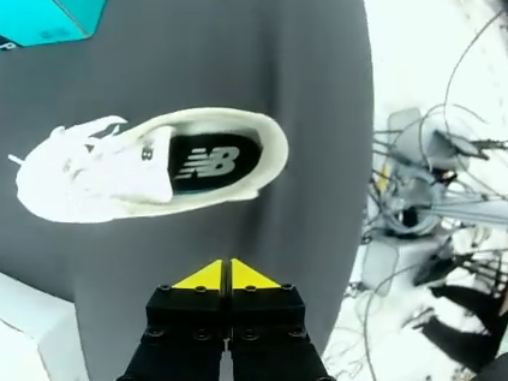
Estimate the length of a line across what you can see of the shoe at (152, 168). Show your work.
True span: about 7.2 cm
Endpoints: (147, 120), (158, 215)
Apparent span = sqrt((158 - 147)^2 + (215 - 120)^2) = 96 px
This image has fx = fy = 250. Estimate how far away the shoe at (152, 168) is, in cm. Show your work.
Distance = focal length * true span / apparent span = 250 * 7.2 / 96 = 18.8 cm
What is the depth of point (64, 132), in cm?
21.6
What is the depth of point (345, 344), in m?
1.099
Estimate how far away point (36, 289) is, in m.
0.256
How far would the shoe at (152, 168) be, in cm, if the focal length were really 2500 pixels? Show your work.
Distance = focal length * true span / apparent span = 2500 * 7.2 / 96 = 187.5 cm
